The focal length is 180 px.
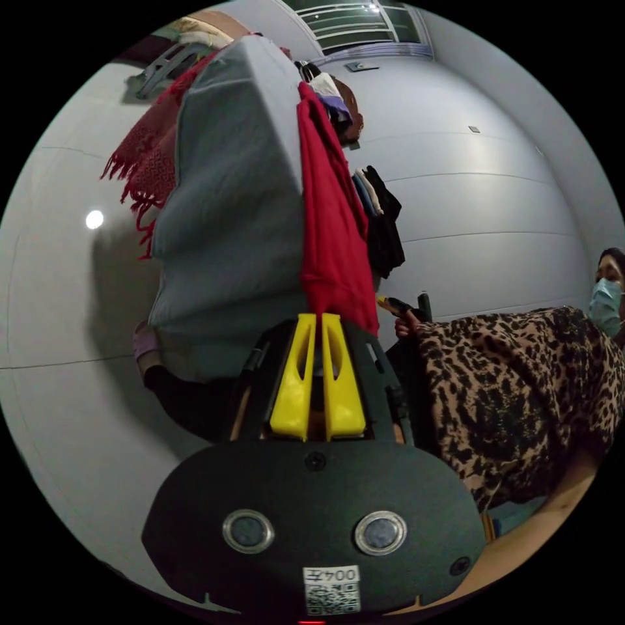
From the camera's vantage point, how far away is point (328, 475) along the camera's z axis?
0.042 m

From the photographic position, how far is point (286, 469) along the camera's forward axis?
1.70 inches

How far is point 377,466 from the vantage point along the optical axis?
44mm

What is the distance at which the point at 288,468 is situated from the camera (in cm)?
4.3

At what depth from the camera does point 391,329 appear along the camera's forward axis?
1.409 meters
